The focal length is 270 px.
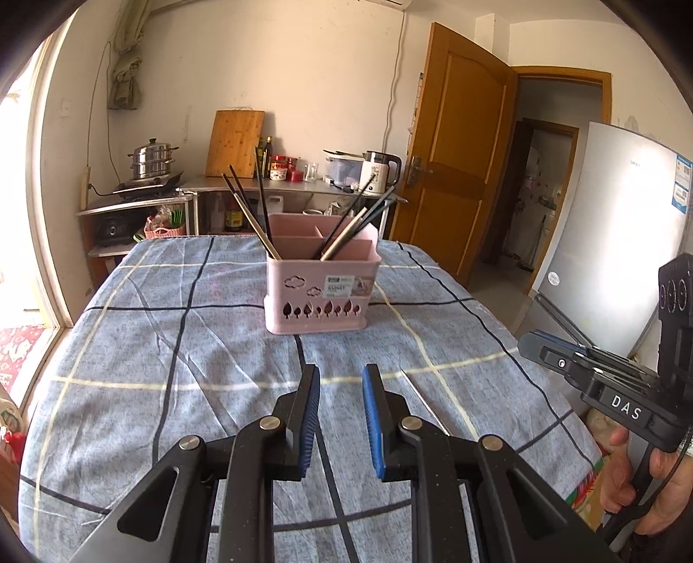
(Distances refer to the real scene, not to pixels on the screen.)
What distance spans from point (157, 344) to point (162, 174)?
1.281m

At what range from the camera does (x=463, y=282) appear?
199.9 cm

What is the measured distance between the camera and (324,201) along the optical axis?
1.671m

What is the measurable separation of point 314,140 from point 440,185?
84.2 cm

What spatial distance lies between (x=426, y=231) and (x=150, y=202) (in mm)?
1619

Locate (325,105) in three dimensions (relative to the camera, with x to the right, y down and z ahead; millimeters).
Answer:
(-110, -1252, 1338)

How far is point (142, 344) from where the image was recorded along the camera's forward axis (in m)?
0.278

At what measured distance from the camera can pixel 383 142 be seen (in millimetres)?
1569

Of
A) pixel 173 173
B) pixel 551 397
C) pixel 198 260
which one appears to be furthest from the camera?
pixel 173 173

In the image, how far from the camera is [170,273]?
0.434m

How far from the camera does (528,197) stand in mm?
2737

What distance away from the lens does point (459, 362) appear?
1.157 feet

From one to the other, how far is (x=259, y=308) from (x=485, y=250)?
322.0 cm

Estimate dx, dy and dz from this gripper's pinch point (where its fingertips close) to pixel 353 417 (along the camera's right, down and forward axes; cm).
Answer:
(1.1, 8.5, 13.2)

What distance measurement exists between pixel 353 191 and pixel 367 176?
0.138m

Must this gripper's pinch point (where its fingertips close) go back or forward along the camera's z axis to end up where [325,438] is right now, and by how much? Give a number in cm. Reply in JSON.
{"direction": "forward", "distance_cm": 10.6}

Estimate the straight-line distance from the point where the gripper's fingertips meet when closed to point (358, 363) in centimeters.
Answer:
20.7

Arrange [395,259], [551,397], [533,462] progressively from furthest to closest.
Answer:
[395,259] → [551,397] → [533,462]

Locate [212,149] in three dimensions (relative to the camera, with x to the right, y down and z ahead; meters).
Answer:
(-0.788, -0.929, 1.267)

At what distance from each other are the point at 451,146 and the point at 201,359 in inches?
66.66

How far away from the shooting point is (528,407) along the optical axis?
28.6 cm

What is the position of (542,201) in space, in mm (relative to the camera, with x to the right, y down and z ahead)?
(2822, -1452, 2796)

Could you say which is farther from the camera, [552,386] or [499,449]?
[552,386]

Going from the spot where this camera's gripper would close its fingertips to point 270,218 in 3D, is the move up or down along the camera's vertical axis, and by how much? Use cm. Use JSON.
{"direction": "up", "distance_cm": 15.4}

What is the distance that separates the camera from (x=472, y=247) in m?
1.819

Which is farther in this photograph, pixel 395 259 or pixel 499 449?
pixel 395 259
